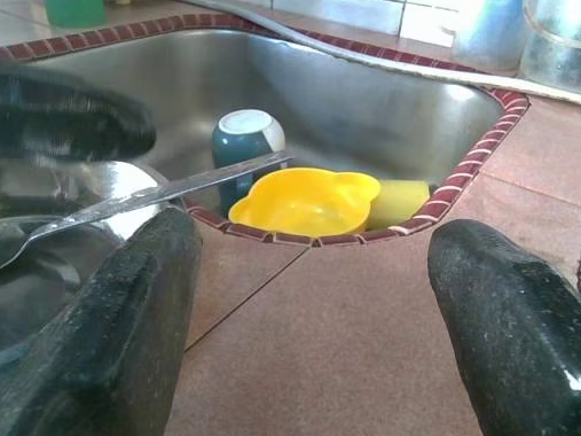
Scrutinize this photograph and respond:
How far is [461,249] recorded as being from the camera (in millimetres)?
88

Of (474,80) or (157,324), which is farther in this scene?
(474,80)

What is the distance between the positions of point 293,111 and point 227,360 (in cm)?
45.2

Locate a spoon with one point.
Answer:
(91, 215)

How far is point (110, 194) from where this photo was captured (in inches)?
8.28

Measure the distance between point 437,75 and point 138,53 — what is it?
0.332 meters

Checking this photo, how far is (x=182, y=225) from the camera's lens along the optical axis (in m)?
0.097

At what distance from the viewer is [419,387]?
149 mm

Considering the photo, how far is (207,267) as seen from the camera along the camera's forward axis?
192 millimetres

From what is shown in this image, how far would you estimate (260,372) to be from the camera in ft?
0.493

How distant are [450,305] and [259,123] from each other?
396mm

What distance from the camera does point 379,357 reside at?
158 mm

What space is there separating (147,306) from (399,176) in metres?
0.474

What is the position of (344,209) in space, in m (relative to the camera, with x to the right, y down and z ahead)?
(0.050, -0.008, 0.427)

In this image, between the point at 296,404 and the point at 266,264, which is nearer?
the point at 296,404

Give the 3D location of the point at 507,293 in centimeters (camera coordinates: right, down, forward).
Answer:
(3.3, 1.1, 7.0)

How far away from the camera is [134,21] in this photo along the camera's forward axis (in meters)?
0.531

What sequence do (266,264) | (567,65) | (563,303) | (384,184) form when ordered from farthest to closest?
(384,184) > (567,65) > (266,264) > (563,303)
